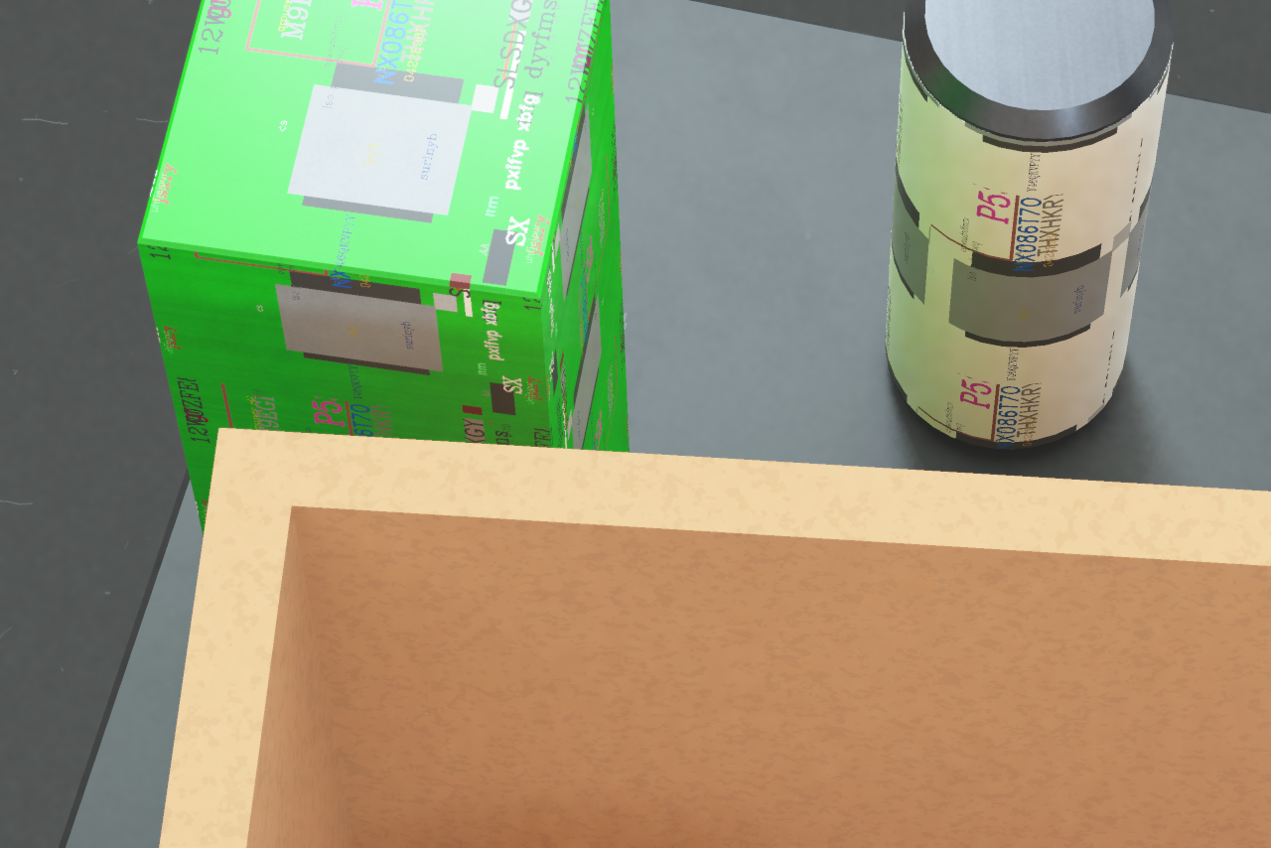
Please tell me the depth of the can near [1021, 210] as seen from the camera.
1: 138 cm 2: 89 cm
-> 2
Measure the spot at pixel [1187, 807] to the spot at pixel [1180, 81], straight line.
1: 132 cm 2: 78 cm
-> 1
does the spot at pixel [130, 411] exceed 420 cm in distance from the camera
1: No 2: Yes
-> 1
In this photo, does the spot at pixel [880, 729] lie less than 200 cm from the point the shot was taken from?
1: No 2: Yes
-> 2
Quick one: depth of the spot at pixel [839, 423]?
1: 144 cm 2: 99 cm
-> 2
